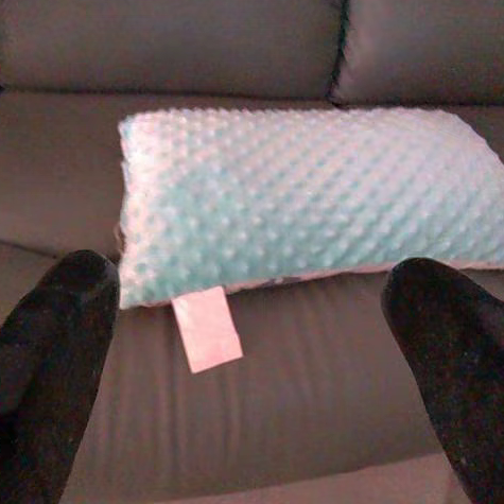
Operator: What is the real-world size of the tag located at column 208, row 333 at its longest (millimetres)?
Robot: It's about 66 mm long.
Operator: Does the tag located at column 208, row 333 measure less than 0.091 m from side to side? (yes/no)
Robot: yes
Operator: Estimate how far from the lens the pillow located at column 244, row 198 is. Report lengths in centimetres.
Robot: 39 cm or so.
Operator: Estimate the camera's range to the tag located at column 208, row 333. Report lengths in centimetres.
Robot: Its depth is about 38 cm.
